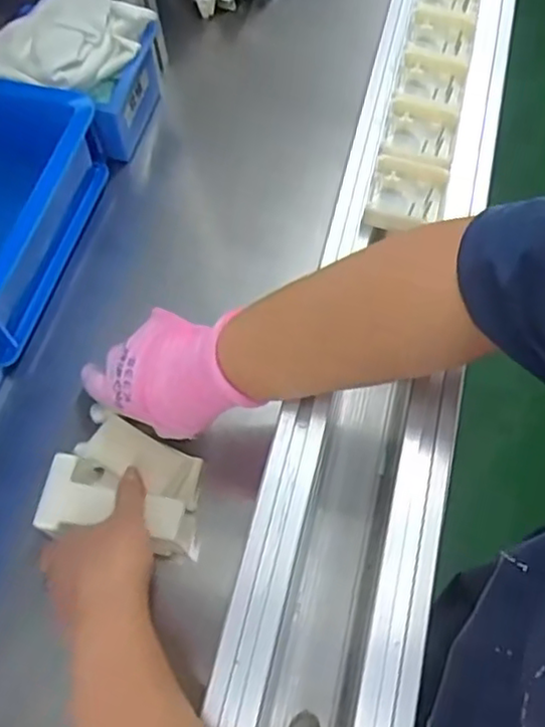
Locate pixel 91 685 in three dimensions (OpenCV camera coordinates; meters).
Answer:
(-0.083, 0.147, 0.320)

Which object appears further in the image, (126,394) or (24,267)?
(24,267)

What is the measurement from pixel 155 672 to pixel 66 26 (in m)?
0.548

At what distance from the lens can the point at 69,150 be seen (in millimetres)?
591

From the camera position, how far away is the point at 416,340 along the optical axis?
0.350 m

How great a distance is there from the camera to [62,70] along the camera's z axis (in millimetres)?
593

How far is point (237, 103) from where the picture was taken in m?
0.714

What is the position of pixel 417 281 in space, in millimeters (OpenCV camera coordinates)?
(71, -40, 329)

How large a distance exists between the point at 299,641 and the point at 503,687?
22.1cm

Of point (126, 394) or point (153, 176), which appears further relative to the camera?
point (153, 176)

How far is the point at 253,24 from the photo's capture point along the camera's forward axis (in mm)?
779

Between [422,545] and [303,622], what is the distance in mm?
124

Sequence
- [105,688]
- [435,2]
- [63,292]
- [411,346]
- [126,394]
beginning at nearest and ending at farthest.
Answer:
[105,688], [411,346], [126,394], [435,2], [63,292]

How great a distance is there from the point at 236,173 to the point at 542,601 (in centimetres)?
51.9

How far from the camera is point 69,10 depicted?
1.986ft

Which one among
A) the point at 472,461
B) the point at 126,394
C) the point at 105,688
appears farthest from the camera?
the point at 472,461

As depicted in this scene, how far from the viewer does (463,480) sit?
1208mm

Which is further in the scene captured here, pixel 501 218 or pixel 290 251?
pixel 290 251

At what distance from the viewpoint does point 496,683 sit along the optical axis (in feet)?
0.934

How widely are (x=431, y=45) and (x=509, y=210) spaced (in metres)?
0.285

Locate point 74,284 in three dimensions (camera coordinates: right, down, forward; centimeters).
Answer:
(-18.5, -7.4, 63.0)

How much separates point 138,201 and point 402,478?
1.305 ft

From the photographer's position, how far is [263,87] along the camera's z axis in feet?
2.374
